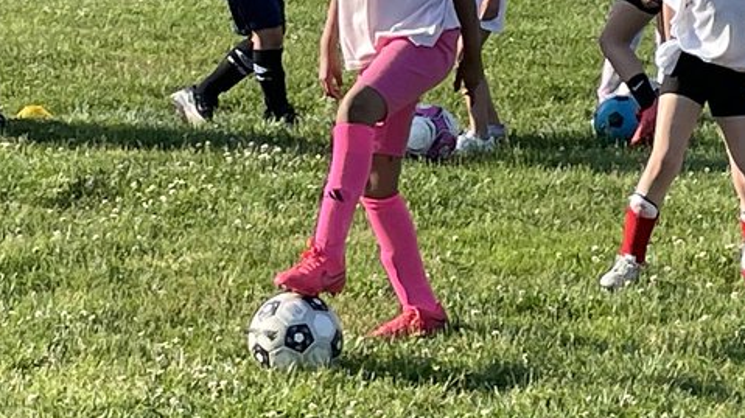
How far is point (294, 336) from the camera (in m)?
5.785
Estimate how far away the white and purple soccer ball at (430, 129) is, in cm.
892.2
